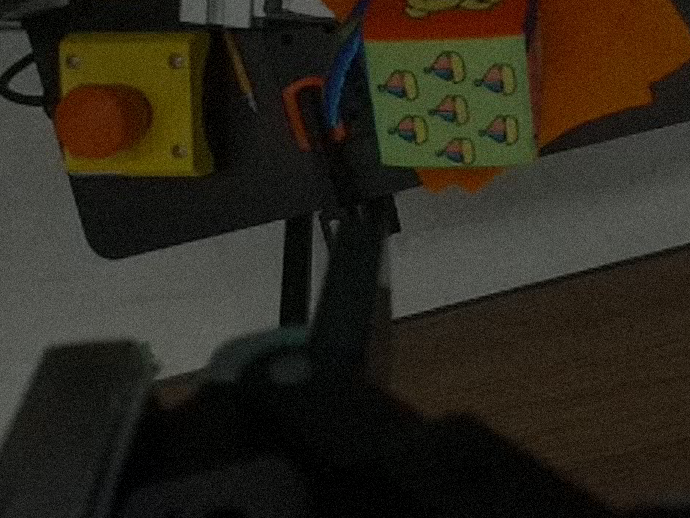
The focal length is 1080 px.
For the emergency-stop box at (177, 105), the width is 7.7 centimetres.
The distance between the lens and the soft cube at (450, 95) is 50.9 centimetres.
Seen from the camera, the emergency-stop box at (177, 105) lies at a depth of 57.8 centimetres.
